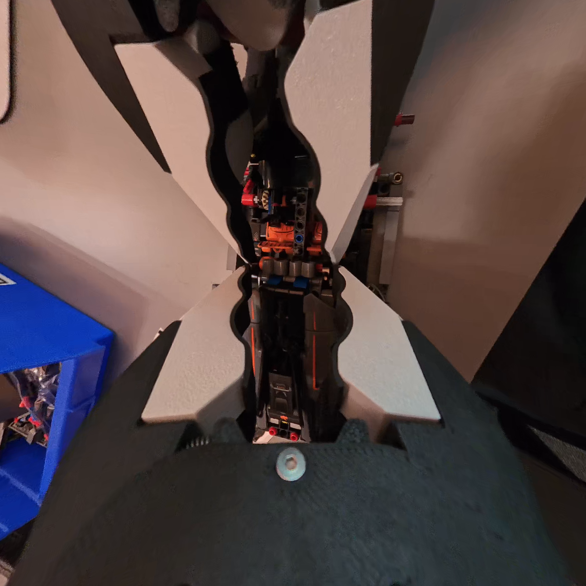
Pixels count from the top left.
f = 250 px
distance camera the spot at column 535, row 33
Measure in centimeters. A rough figure will do. Answer in a sentence.
The spot at column 535, row 33 sits about 14 cm away.

distance camera the spot at column 281, row 564
Measure in centimeters. A rough figure will do. Answer in a sentence.
The spot at column 281, row 564 sits about 4 cm away.

distance camera the spot at column 180, row 345
Measure in centimeters. A rough figure will do. Answer in a sentence.
The spot at column 180, row 345 sits about 8 cm away.

